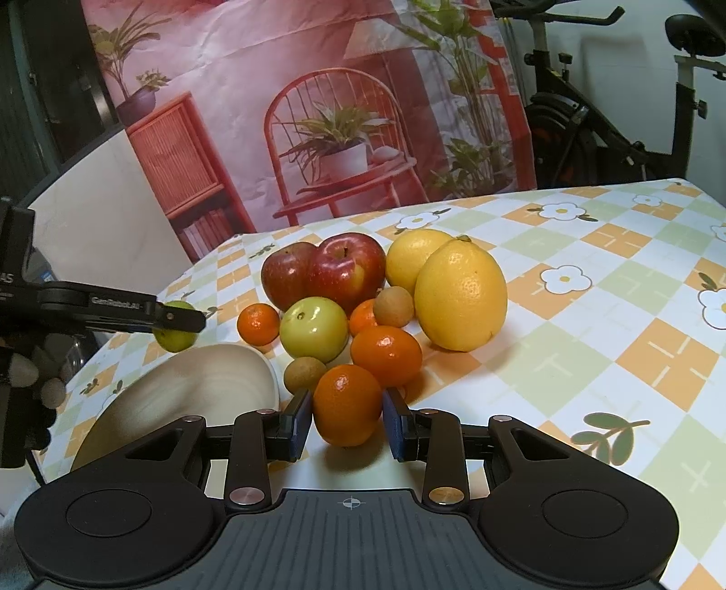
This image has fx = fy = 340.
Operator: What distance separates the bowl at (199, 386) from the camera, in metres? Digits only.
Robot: 0.246
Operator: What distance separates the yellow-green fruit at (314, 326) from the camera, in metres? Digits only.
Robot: 0.213
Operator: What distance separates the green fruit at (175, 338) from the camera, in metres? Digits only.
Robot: 0.259
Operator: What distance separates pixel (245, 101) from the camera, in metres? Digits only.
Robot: 0.726
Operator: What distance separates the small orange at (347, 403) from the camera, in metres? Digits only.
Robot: 0.130
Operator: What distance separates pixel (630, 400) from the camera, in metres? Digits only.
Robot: 0.118
